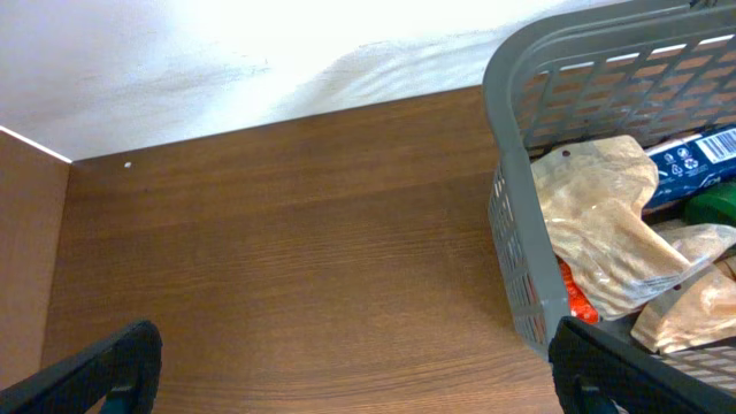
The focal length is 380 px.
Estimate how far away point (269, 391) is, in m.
0.487
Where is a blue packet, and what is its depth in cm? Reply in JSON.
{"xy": [694, 160], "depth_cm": 40.4}
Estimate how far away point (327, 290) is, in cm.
51.9
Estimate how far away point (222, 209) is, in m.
0.580
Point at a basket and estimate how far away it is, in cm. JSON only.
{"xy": [612, 70], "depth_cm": 31.3}
